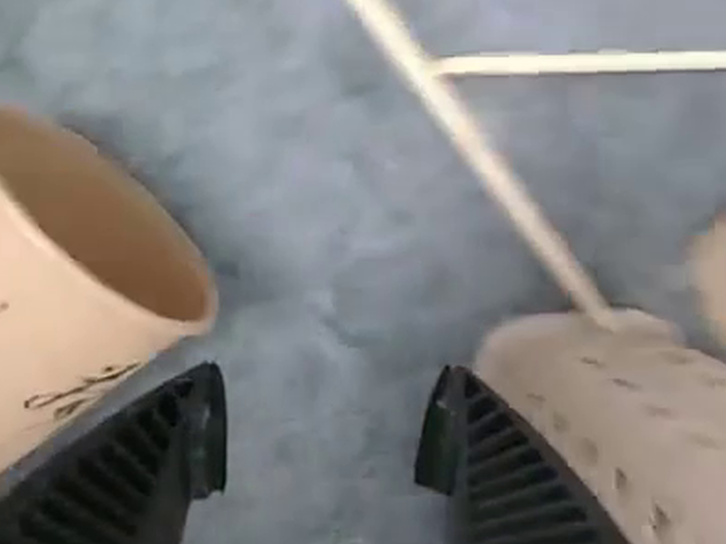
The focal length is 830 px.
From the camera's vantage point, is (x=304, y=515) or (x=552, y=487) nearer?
(x=552, y=487)

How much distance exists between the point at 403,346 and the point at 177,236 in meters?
0.085

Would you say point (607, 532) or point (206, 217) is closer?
point (607, 532)

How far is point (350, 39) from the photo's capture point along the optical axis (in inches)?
9.35

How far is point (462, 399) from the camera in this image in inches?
5.10

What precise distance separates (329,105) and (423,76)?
29 millimetres

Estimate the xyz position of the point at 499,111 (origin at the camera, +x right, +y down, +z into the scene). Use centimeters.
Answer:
(4.1, -4.9, 25.4)

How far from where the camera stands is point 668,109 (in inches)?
10.57

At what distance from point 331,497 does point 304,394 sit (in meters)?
0.039

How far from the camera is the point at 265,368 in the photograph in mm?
256

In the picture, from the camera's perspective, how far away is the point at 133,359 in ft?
0.590

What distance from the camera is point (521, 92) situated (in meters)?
0.255

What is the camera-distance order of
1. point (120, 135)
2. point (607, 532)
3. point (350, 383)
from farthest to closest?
point (350, 383) → point (120, 135) → point (607, 532)

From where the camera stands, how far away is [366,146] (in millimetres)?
246

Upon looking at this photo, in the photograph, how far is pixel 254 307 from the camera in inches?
9.84

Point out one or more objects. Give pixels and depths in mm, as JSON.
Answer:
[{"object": "wooden chopsticks", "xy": [401, 57], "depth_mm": 241}]

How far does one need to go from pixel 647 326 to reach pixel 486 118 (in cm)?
8.6

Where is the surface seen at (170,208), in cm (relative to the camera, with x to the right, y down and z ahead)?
(-5.6, -1.8, 23.6)
